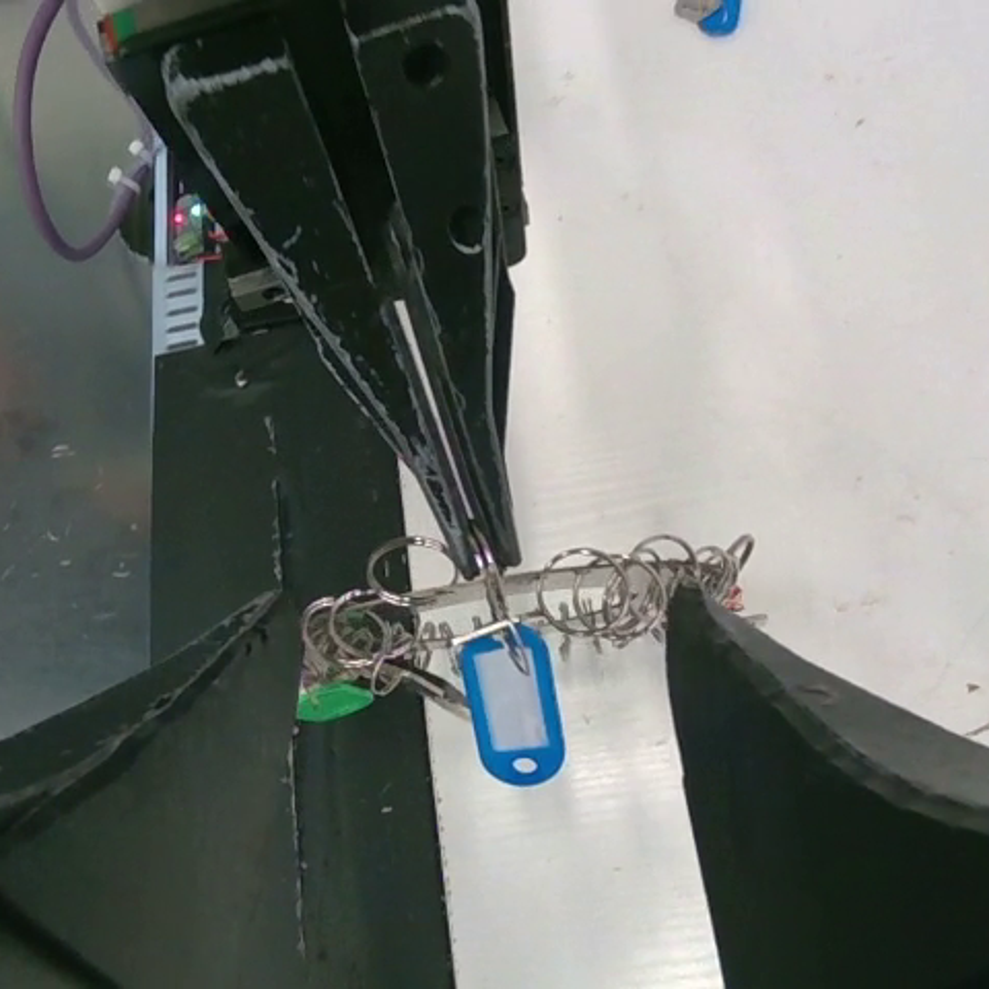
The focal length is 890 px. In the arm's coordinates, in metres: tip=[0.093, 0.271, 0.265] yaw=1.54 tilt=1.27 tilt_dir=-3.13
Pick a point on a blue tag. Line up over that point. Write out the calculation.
Blue tag: pixel (516, 711)
Where the gripper would land: (518, 681)
Offset right in the image ≈ -0.002 m
Offset up in the image ≈ -0.006 m
Image right, in the arm's axes = (cos(yaw), sin(yaw)) = (cos(1.54), sin(1.54)) = (0.031, 1.000)
Image up, in the arm's axes = (-sin(yaw), cos(yaw)) = (-1.000, 0.031)
Move = offset right × image right + offset up × image up = -0.002 × (0.031, 1.000) + (-0.006) × (-1.000, 0.031) = (0.006, -0.002) m
Goal = tip + move = (0.093, 0.271) + (0.006, -0.002) = (0.099, 0.269) m
Distance to move = √(0.006² + (-0.002)²) = 0.006 m
Lined up before moving (within 0.02 m)? 0.006 < 0.02, so yes
